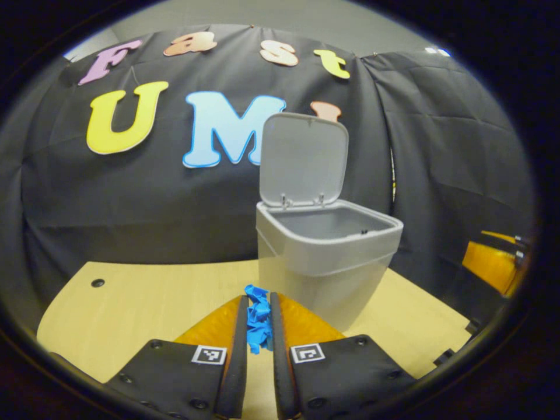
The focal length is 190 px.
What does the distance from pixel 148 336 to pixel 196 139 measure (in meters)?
0.713

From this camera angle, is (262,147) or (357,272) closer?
(357,272)

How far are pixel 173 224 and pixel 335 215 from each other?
0.561 m

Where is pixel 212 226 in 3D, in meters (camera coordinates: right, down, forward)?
(-0.253, 0.069, 0.667)

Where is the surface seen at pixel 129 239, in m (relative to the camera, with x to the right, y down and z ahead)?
(-0.587, 0.131, 0.551)

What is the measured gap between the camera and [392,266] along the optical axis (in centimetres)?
82.7

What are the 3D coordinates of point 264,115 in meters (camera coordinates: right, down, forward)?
(-0.050, -0.435, 0.669)

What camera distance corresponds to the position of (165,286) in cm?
44.9

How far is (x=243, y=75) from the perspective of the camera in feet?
1.996

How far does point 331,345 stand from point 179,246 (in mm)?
713

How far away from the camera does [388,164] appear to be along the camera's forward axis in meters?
0.991

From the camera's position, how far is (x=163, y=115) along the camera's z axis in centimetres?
52.0

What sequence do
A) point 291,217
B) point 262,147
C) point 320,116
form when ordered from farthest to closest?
1. point 320,116
2. point 291,217
3. point 262,147

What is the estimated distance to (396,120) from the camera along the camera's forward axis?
89.0cm

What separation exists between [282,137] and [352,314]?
1.484ft

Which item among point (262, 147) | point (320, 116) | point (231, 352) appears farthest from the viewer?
point (320, 116)

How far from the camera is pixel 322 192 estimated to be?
483 mm

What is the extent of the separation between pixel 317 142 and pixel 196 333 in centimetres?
45.6

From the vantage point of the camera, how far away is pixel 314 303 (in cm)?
24.8

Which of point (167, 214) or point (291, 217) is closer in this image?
point (291, 217)

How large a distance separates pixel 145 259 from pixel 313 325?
0.772 m

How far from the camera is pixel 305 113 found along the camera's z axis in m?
0.761
